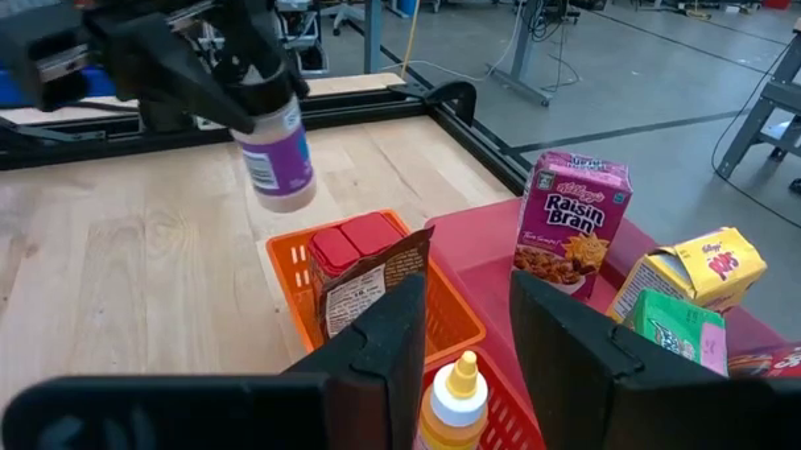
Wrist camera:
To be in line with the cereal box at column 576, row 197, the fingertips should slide 108 mm right.
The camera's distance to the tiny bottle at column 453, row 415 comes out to 200 mm.
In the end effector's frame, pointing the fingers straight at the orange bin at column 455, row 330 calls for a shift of 12 mm right and 131 mm down.
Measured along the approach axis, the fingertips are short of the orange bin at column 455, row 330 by 163 mm.
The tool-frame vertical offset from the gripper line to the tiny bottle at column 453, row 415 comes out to 104 mm down.
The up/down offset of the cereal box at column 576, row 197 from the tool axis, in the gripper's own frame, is 49 mm down.
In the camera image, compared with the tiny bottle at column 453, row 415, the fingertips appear higher.
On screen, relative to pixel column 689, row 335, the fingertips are higher.
